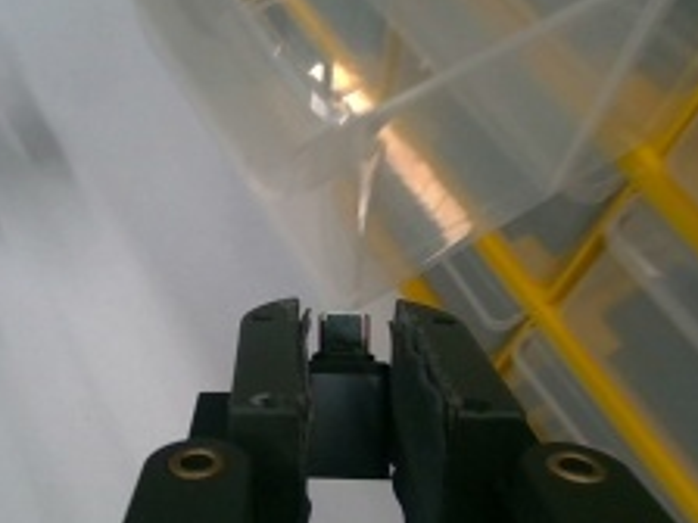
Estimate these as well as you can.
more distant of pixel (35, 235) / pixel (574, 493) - Pixel (35, 235)
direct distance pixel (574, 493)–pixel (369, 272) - 10.8 centimetres
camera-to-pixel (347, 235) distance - 15.4 centimetres
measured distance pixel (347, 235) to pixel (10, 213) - 34.7 centimetres
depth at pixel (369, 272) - 17.2 centimetres
